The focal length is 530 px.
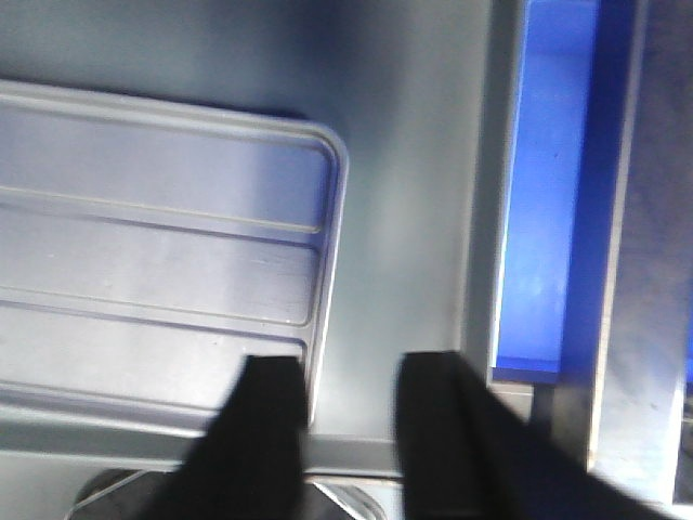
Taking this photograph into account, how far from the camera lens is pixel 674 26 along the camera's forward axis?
0.220 m

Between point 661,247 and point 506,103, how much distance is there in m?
0.085

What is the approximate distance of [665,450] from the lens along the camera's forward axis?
22.5cm

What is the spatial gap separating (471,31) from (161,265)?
16.8cm

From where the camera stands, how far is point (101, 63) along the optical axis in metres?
0.235

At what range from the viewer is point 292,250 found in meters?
0.225

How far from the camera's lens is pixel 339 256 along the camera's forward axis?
231mm

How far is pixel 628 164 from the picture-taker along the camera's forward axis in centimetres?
22.3

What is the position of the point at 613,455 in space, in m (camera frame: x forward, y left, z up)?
(0.227, -0.112, -0.089)

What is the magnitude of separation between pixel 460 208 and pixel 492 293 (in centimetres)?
4.0

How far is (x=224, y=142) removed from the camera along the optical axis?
0.232 meters

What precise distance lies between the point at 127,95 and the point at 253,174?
2.55 inches

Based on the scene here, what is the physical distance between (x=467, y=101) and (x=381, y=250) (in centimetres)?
7.7

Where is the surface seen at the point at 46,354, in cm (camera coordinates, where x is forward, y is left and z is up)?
(22.6, 12.4, -4.7)

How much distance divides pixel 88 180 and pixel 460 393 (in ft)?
0.637

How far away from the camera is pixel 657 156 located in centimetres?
22.2

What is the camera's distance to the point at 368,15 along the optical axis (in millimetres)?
235

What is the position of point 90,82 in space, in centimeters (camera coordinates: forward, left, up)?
(23.5, 10.9, 6.9)
